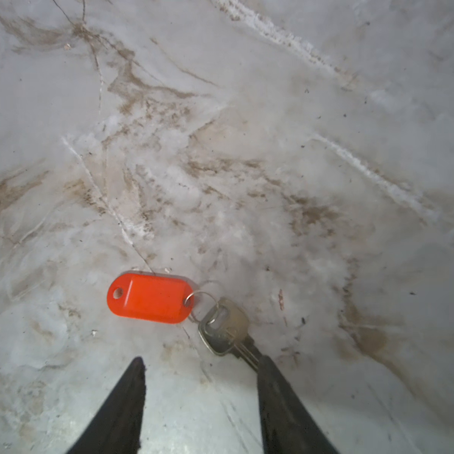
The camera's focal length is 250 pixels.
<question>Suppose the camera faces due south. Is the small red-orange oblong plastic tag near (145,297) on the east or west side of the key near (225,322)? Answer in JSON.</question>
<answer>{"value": "east"}</answer>
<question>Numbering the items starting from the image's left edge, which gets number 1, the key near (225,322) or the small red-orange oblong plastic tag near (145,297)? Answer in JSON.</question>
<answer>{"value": "the small red-orange oblong plastic tag"}</answer>
